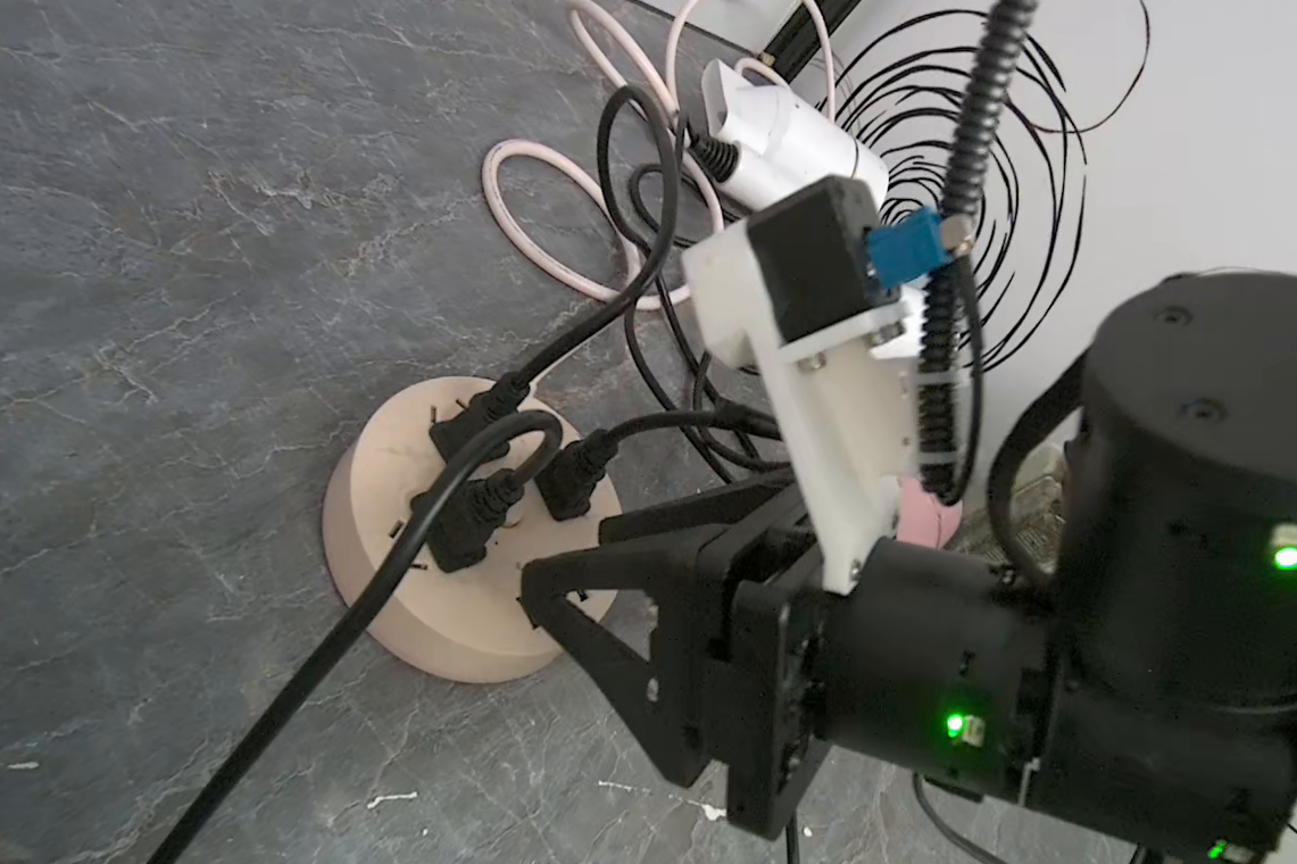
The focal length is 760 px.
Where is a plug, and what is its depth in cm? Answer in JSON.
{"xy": [475, 513], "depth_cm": 26.5}
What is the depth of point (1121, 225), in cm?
61.8
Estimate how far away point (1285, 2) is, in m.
0.537
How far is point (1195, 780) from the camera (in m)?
0.162
